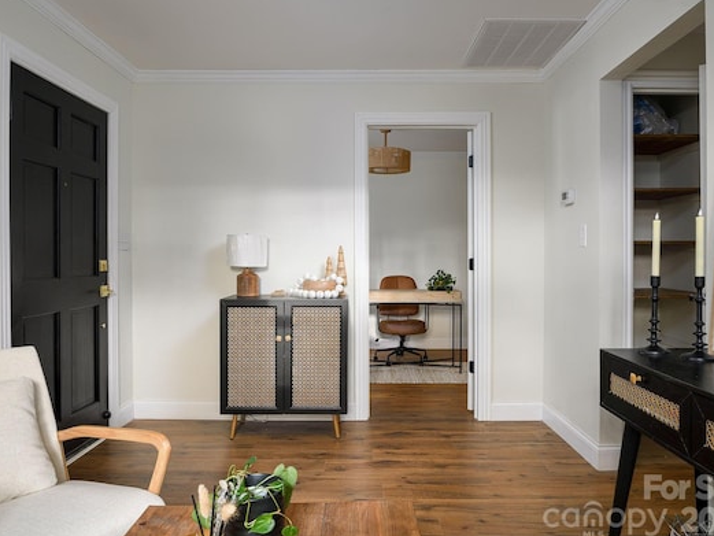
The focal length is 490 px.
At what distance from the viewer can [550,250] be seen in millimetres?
3464

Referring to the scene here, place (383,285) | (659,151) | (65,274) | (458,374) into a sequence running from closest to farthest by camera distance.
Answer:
(65,274) < (659,151) < (458,374) < (383,285)

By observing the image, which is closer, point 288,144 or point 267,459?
point 267,459

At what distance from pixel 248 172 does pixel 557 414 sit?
272 centimetres

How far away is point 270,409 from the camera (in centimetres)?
318

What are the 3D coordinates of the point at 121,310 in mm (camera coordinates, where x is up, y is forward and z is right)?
(-294, 3356, -1634)

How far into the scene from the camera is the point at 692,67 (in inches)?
111

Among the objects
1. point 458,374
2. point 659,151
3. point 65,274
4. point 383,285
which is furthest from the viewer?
point 383,285

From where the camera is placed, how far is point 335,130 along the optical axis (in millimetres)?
3520

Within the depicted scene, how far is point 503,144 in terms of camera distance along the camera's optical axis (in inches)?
140

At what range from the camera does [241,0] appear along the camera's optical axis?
98.3 inches

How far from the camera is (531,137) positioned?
356 cm

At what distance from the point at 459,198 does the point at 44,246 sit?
15.8 feet

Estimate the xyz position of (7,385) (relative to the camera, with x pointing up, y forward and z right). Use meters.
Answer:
(-0.40, 1.65, -1.19)

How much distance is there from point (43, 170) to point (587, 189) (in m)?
3.03

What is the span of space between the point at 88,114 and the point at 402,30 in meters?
1.97

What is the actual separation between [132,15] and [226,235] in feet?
4.82

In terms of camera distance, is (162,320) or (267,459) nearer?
(267,459)

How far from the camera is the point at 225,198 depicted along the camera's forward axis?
3522mm

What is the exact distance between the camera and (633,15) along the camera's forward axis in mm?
2387

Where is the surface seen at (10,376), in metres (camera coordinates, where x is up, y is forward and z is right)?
(-0.39, 1.74, -1.25)

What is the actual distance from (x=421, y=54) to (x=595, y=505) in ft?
9.02

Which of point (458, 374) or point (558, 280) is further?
point (458, 374)
